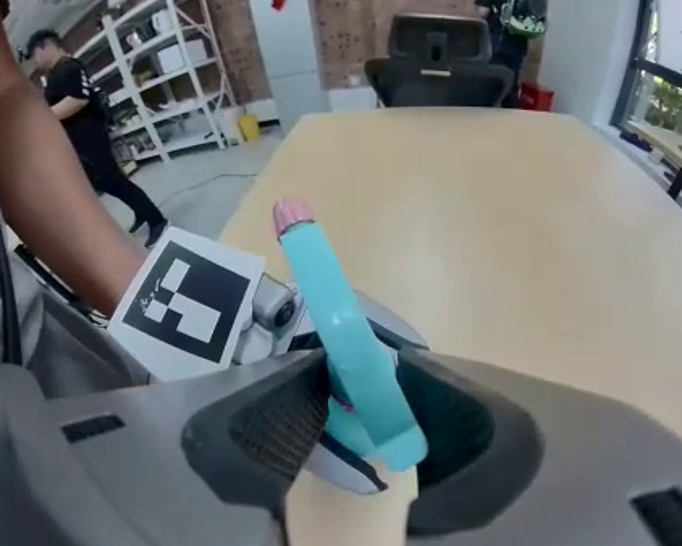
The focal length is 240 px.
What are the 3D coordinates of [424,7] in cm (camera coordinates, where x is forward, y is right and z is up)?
(154.9, 80.7, 269.8)

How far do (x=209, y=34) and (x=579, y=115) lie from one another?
4.12m

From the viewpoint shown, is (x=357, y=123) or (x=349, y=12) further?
(x=349, y=12)

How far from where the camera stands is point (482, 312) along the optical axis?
26.6cm

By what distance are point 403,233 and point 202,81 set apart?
365.5 centimetres

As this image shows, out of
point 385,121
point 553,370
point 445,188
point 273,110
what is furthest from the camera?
point 273,110

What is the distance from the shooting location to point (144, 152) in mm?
2814

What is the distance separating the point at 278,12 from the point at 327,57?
0.87 meters

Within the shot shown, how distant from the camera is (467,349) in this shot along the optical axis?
0.24 meters

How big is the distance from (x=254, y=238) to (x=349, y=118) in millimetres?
510

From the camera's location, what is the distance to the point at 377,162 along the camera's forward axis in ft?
1.59

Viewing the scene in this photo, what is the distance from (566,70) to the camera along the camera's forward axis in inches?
52.99

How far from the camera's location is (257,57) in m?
2.19

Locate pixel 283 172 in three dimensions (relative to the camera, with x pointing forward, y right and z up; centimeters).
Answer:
(51.4, -13.2, 22.2)

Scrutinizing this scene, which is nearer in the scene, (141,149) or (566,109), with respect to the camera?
(566,109)

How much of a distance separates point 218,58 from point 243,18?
0.56 m

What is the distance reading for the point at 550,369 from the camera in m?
0.21

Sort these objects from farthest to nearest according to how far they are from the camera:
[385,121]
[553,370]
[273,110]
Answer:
[273,110]
[385,121]
[553,370]

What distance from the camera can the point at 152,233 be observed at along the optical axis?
1743 millimetres

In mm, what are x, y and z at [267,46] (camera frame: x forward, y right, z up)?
(1655, -737, 2039)

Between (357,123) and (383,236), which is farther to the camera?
(357,123)

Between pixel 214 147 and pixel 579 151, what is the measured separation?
349.8 centimetres

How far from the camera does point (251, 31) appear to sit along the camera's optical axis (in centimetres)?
193.3
